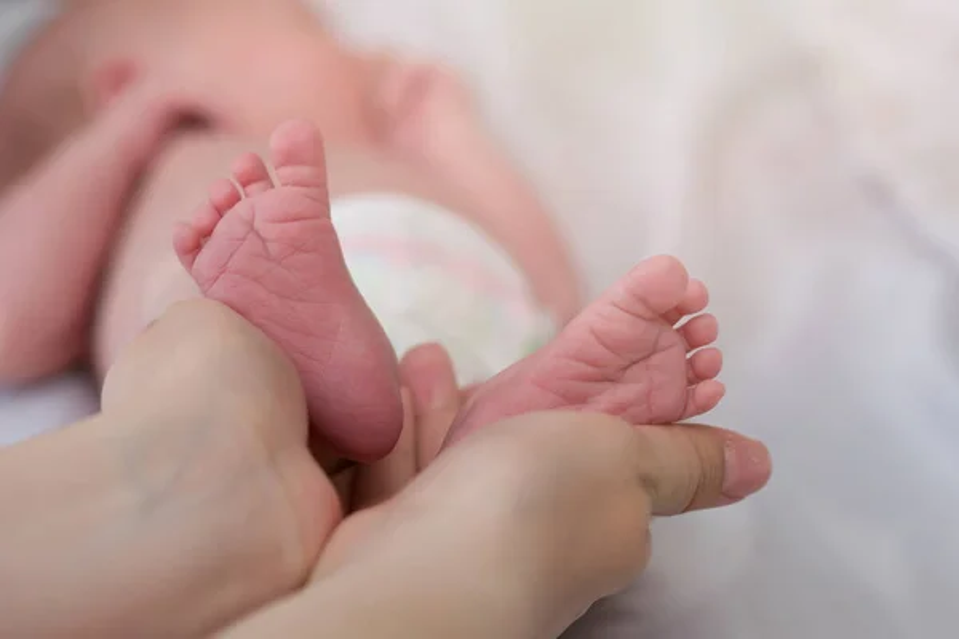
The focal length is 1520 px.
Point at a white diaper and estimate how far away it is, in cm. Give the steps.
Position in the image: (440, 283)
Endpoints: (333, 202), (531, 352)
Size in the image = √((531 - 333)² + (352 - 202)²) = 248 px
True size ≈ 7.5 cm
Distance = focal length × true size / size in the image = 1520 × 7.5 / 248 = 46.0 cm
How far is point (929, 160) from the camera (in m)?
0.50
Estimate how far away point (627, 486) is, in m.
0.36
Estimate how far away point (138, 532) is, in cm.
32.5
